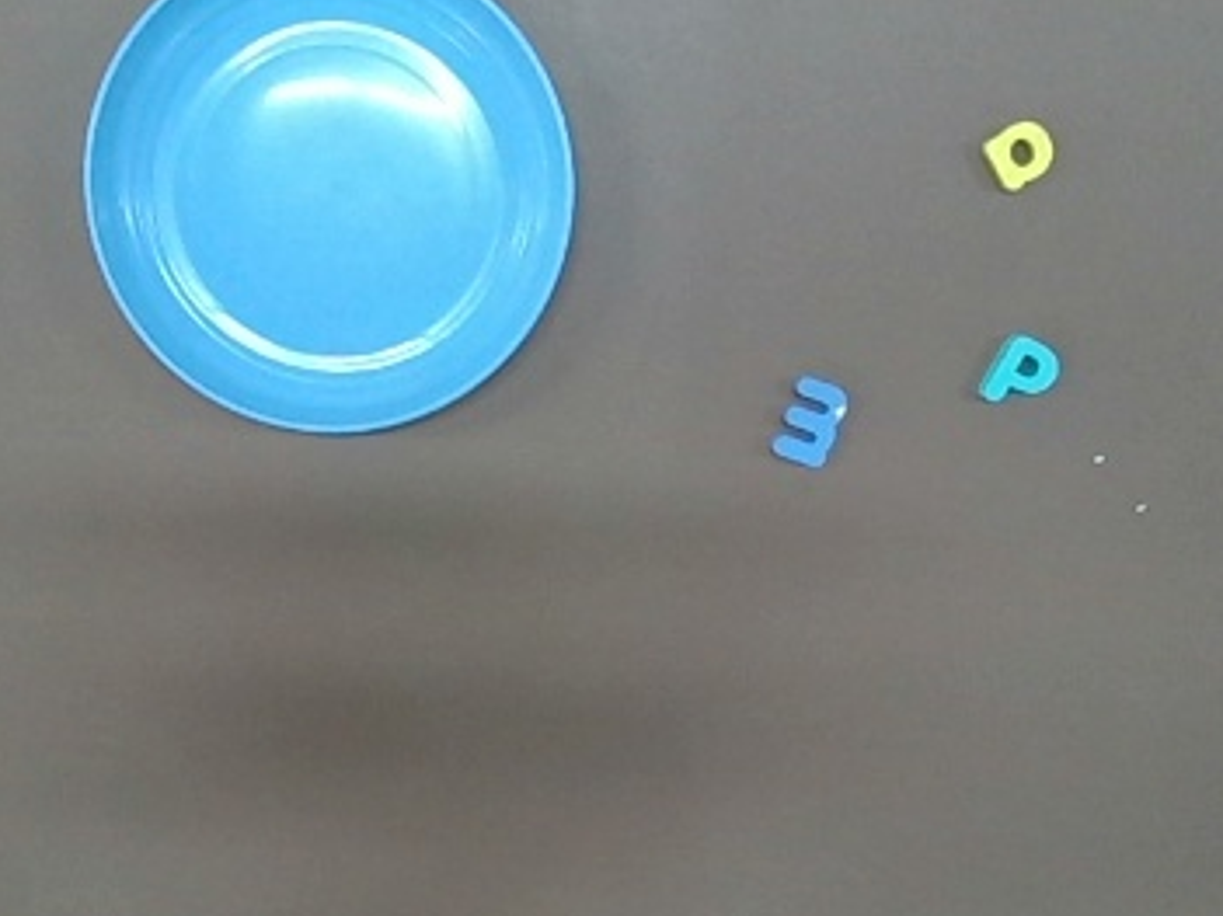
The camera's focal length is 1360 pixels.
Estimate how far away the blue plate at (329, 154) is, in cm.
54.3
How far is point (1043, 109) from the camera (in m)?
0.563
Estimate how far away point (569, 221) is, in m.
0.548
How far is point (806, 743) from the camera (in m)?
0.628
